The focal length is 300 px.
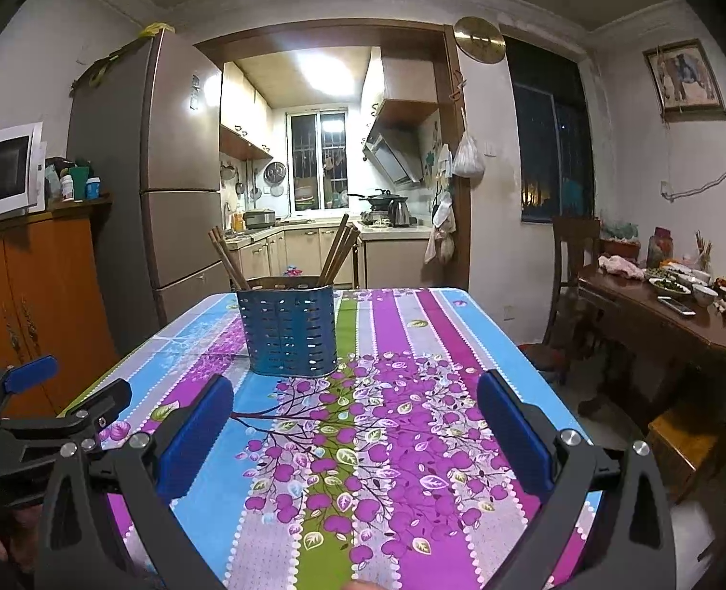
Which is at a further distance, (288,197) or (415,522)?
(288,197)

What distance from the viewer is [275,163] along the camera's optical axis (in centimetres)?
331.3

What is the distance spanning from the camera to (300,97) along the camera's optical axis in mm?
2854

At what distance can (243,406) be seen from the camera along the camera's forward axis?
1.201ft

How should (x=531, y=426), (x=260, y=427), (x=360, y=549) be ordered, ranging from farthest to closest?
1. (x=260, y=427)
2. (x=360, y=549)
3. (x=531, y=426)

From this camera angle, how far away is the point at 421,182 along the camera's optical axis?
2.32 metres

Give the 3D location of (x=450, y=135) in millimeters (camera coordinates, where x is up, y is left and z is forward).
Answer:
(941, -524, 1509)

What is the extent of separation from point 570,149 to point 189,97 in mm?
2337

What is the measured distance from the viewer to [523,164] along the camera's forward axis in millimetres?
1507

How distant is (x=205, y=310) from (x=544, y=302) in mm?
1948

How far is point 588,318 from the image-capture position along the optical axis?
139.7 centimetres

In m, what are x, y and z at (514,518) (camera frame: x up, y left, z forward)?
(-0.204, -0.140, 0.184)

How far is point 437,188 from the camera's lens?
6.280 feet

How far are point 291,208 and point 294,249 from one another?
0.68 metres

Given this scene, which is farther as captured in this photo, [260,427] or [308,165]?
[308,165]

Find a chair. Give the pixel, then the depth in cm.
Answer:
(576, 261), 159.3 cm

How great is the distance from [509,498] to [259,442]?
11.04 inches

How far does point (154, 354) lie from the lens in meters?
0.49

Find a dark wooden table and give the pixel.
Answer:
[667,314]
